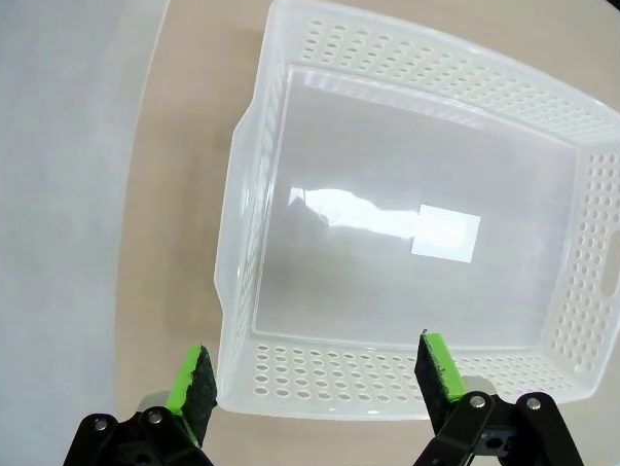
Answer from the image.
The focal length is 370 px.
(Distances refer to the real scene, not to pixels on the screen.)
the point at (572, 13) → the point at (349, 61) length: 9.4 inches
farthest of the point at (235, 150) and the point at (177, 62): the point at (177, 62)
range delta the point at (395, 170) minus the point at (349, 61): 1.4 inches
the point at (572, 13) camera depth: 9.3 inches
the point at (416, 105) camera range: 9.4 inches
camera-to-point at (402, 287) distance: 10.1 inches
